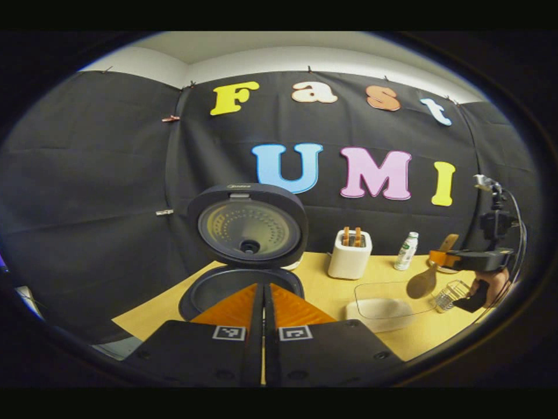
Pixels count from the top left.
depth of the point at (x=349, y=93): 0.72 m
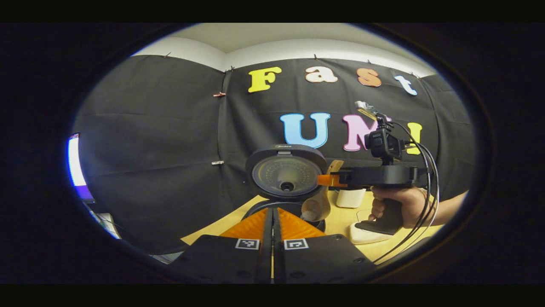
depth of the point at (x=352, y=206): 0.56 m
